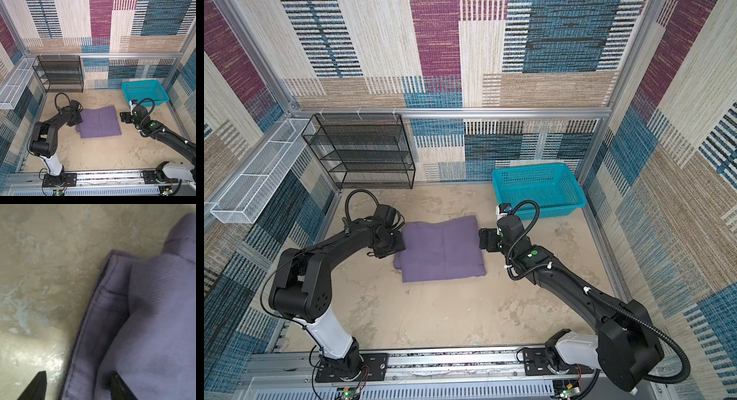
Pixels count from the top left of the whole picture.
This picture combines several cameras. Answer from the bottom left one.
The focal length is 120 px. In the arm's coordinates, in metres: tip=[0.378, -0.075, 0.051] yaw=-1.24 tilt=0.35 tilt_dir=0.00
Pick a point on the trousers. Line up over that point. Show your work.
Trousers: at (176, 316)
Where the gripper would land: (77, 366)
Offset right in the picture: about 0.066 m
Offset up in the picture: about 0.046 m
Picture right, in the arm's axes = (cos(yaw), sin(yaw)) = (cos(-1.24), sin(-1.24)) = (0.325, -0.946)
Picture up, in the arm's axes = (-sin(yaw), cos(yaw)) = (0.946, 0.325)
Move = offset right * picture right + offset up * picture up = 0.066 * (0.325, -0.946) + 0.046 * (0.946, 0.325) = (0.065, -0.047) m
Target = tip + move = (0.378, -0.075) + (0.065, -0.047) = (0.443, -0.122) m
Length of the move = sqrt(0.065^2 + (-0.047)^2) = 0.080 m
Lined up already (within 0.02 m)? 0.080 >= 0.02, so no
